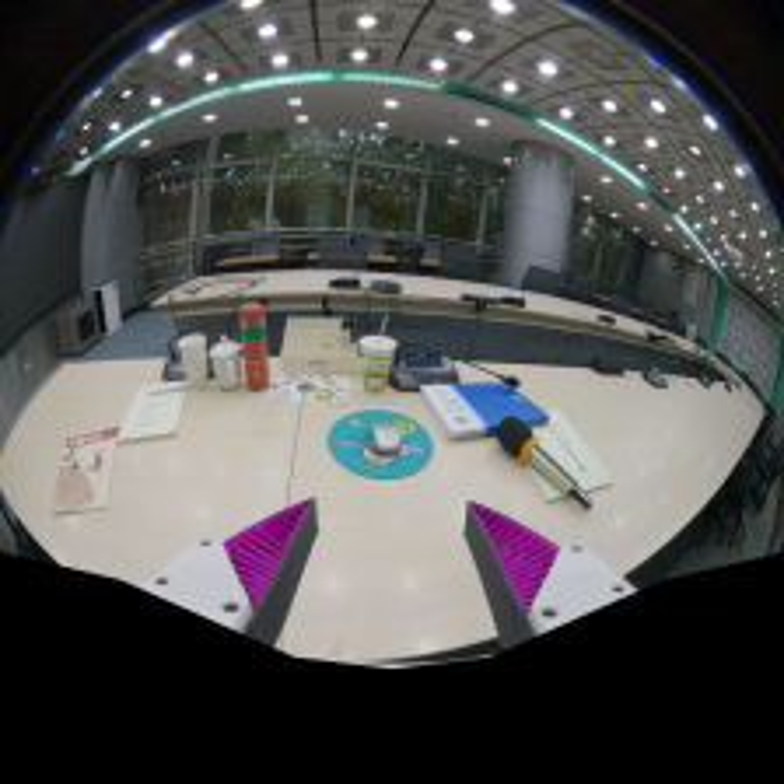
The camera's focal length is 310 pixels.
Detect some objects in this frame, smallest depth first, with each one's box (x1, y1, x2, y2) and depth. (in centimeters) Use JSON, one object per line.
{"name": "black microphone", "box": [497, 416, 592, 511], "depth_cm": 58.7}
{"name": "white computer mouse", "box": [371, 424, 402, 455], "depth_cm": 59.6}
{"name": "teal round mouse pad", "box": [329, 410, 434, 480], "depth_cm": 62.9}
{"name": "white bottle", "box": [178, 332, 206, 392], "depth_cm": 64.5}
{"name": "red cylindrical bottle", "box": [238, 304, 270, 392], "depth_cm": 66.4}
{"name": "pale green booklet", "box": [532, 410, 612, 500], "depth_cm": 66.4}
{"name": "white bottle", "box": [210, 336, 242, 392], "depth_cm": 67.8}
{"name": "green and white cup", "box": [360, 336, 399, 392], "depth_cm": 72.8}
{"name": "blue and white book", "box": [420, 382, 550, 438], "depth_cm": 73.7}
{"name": "colorful sticker sheet", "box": [270, 374, 350, 406], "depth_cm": 79.4}
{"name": "beige cardboard box", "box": [280, 318, 357, 374], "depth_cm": 87.4}

